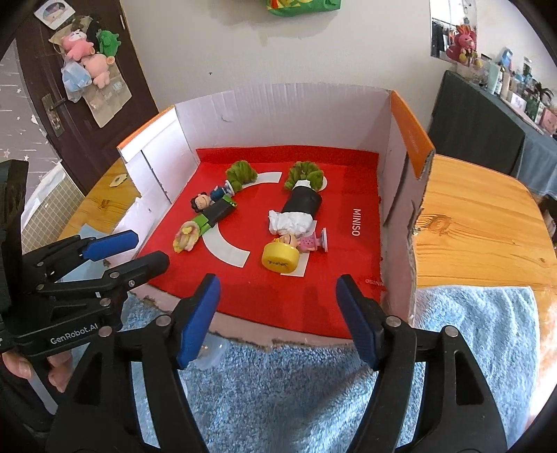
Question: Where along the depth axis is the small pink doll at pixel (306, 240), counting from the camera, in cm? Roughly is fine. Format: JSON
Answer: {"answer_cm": 18}

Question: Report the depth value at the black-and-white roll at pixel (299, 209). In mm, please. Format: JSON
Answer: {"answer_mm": 200}

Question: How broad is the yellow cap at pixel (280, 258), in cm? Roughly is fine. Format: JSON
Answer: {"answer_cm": 3}

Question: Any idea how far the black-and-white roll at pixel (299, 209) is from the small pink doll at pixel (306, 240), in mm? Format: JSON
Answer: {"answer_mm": 34}

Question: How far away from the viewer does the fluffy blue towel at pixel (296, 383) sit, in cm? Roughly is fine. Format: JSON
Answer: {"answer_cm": 12}

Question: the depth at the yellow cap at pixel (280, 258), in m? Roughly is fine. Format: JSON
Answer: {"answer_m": 0.16}

